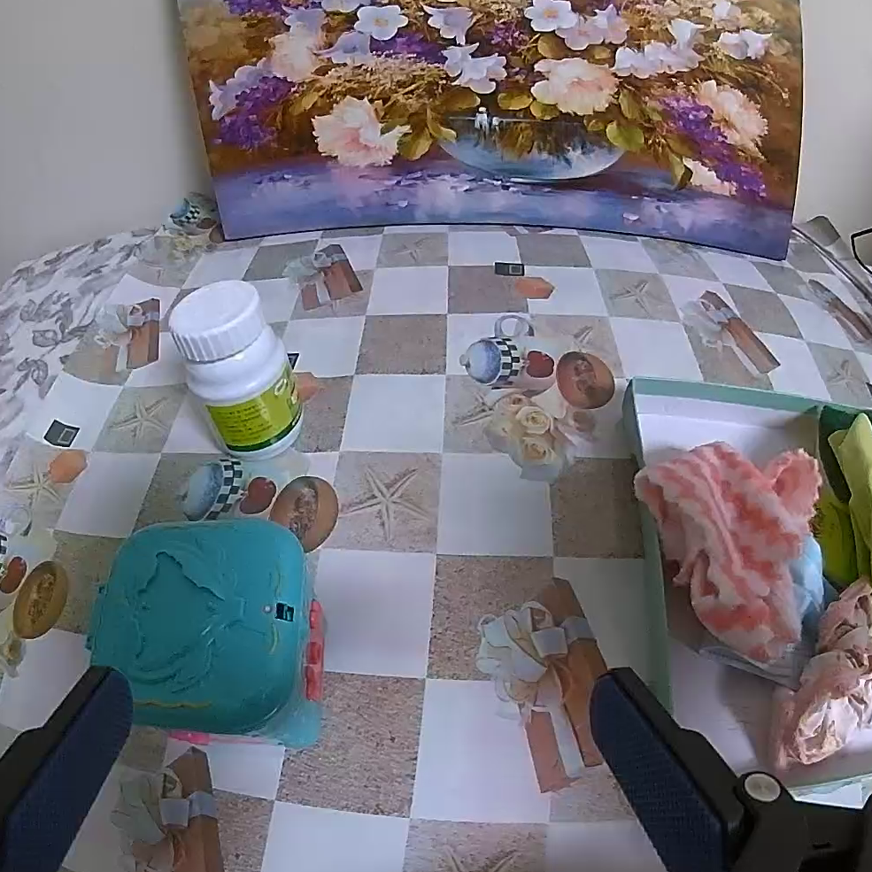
Input: Tell me the distance between the camera and the white pill bottle.
Output: 27.2 cm
Input: Before I do anything, I need to know how wide the white pill bottle is.
Output: 5.5 cm
Input: Between the flower painting and the teal plastic toy, which is at greater depth?
Output: the flower painting
Input: Give the 3D distance separating the flower painting near 534,85 and the teal plastic toy near 209,617.
Output: 49.2 cm
